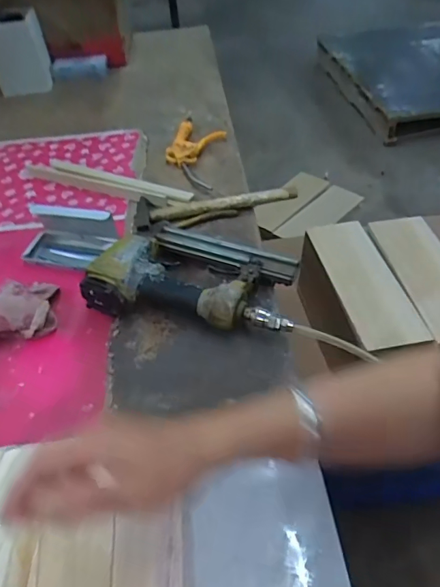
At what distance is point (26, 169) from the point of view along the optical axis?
0.794 metres

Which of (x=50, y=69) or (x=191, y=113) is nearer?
(x=191, y=113)

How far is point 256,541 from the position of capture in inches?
14.43

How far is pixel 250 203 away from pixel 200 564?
0.485m

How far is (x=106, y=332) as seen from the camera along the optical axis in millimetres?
552

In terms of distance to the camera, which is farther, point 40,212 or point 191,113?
point 191,113

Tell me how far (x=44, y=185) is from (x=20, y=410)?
1.405 ft

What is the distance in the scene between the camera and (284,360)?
0.501 metres

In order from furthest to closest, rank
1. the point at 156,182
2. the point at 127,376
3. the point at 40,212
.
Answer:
the point at 156,182 > the point at 40,212 > the point at 127,376

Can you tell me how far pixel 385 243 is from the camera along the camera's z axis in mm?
790

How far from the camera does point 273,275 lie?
56.6cm

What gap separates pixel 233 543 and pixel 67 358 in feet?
0.937

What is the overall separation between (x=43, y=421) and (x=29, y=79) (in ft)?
2.757

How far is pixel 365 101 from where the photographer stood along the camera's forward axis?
2211mm

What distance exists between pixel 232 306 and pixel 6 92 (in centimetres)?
85.9

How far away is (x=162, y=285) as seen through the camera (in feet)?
1.771

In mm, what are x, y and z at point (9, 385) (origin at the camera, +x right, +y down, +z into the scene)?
(-240, 104, 511)

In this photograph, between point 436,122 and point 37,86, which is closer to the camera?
point 37,86

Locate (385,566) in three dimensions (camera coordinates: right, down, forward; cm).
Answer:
(34.7, 57.1, 93.6)

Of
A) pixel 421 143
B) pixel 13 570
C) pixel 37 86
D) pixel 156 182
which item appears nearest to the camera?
pixel 13 570

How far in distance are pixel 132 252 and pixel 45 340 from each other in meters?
0.150

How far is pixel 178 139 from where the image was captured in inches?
32.64

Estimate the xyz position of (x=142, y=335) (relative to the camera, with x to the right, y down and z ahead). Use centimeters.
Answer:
(-9.6, 5.1, 55.0)
